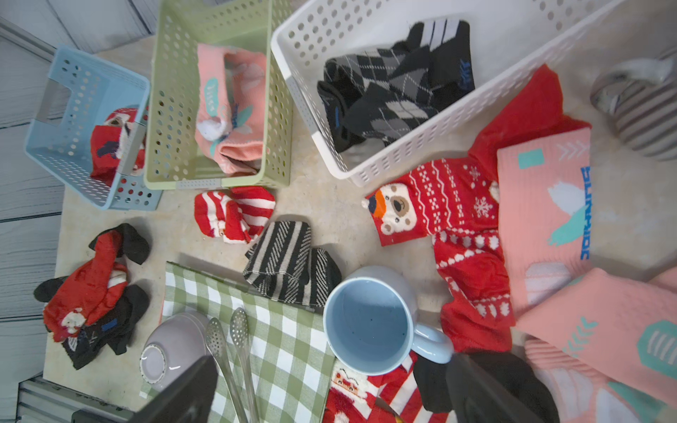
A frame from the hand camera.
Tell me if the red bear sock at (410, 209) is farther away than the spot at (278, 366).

no

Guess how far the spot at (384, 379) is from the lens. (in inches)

11.2

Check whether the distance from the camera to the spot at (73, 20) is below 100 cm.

yes

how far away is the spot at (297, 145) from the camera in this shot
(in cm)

37.1

